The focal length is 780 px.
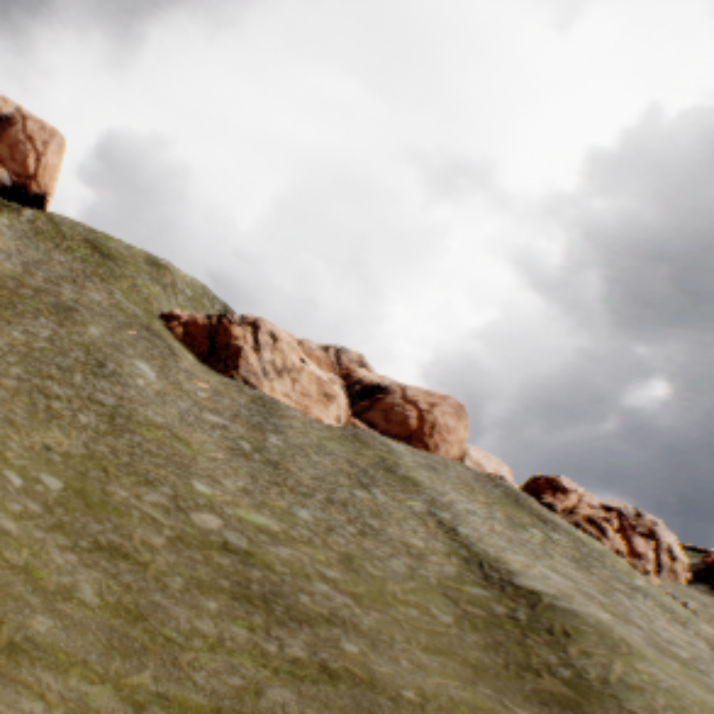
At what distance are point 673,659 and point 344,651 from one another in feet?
52.7

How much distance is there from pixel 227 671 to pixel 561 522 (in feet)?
118

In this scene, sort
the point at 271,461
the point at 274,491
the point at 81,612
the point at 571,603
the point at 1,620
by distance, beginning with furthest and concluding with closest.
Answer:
the point at 271,461, the point at 274,491, the point at 571,603, the point at 81,612, the point at 1,620

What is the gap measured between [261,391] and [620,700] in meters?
36.3

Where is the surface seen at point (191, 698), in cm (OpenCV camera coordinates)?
(-351, 726, 1573)

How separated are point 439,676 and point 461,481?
29.6 meters

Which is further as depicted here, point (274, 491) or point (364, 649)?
point (274, 491)

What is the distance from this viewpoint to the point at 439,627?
2514 cm

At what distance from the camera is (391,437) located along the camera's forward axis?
58673 mm

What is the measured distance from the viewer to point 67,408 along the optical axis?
3131 cm

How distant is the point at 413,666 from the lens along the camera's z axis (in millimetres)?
21236

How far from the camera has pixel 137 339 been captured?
49.0 metres

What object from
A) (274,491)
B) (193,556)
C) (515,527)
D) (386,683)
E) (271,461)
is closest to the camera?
(386,683)

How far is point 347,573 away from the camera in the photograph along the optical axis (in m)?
27.1

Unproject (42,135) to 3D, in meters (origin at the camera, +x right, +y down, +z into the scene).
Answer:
(-32.14, -22.58, 76.43)

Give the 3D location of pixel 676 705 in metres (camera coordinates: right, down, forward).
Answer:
(8.76, 9.97, 23.76)

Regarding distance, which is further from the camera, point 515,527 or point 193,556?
point 515,527

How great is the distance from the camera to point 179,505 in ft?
88.7

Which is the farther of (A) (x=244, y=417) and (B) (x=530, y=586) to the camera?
(A) (x=244, y=417)

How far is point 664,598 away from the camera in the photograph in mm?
44505

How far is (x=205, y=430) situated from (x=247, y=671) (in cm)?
2265

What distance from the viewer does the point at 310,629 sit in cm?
2133

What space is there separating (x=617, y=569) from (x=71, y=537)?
110 ft
